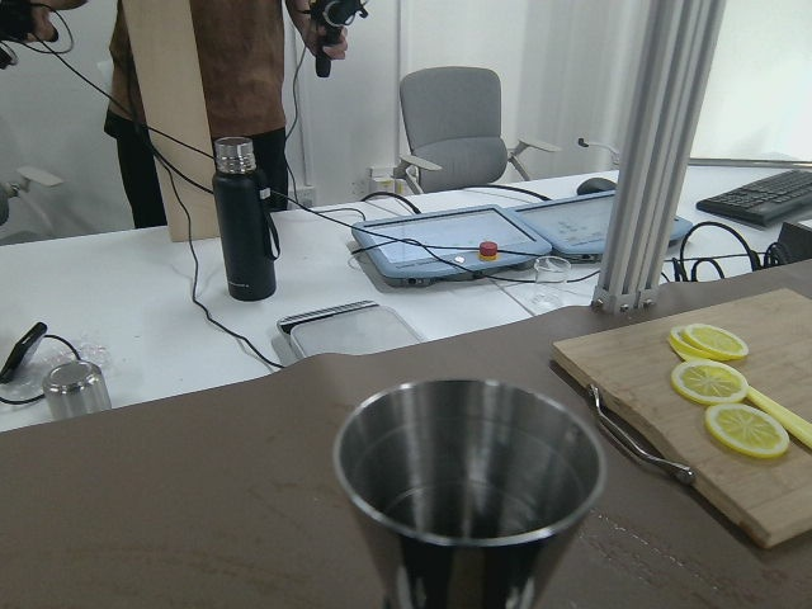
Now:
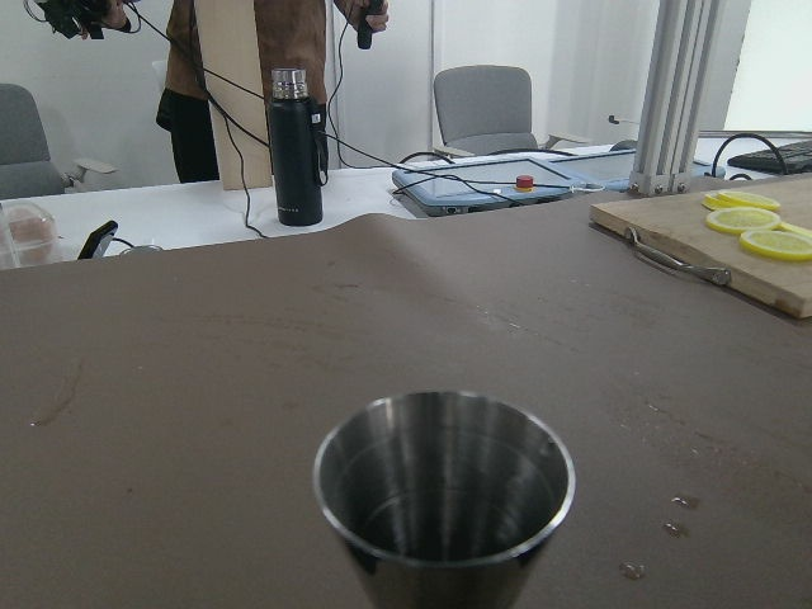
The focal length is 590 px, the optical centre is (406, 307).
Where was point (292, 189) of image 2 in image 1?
[242, 267]
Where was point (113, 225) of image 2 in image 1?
[42, 327]
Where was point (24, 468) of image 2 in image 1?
out of view
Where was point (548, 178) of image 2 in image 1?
[513, 237]
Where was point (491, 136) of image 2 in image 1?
[459, 142]
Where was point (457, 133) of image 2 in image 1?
[424, 139]
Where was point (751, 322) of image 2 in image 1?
[714, 554]
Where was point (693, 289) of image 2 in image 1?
[655, 490]
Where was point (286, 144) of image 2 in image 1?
[233, 220]
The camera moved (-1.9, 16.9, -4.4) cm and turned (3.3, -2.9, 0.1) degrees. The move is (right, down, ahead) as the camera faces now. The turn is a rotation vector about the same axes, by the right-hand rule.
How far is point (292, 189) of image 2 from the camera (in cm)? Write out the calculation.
Same point in image 1: (242, 267)
Lens distortion: small
Without the rotation = (242, 267) rotated by (-3.3, 2.9, -0.1) degrees = (274, 302)
Parallax in y = 302 - 189 = 113 px
Pixels from centre = 302 - 307 = -5 px
Depth = (focal length * move down - pixels from centre * move ahead) / parallax = (590 * 16.9 - (-5) * (-4.4)) / 113 = (9971 - 22) / 113 = 9949 / 113 = 88.0 cm
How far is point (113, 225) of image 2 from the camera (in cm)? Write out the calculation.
Same point in image 1: (42, 327)
Lens distortion: small
Without the rotation = (42, 327) rotated by (-3.3, 2.9, -0.1) degrees = (81, 361)
Parallax in y = 361 - 225 = 136 px
Pixels from centre = 361 - 307 = 54 px
Depth = (focal length * move down - pixels from centre * move ahead) / parallax = (590 * 16.9 - 54 * (-4.4)) / 136 = (9971 - (-237.6)) / 136 = 10208.6 / 136 = 75.1 cm
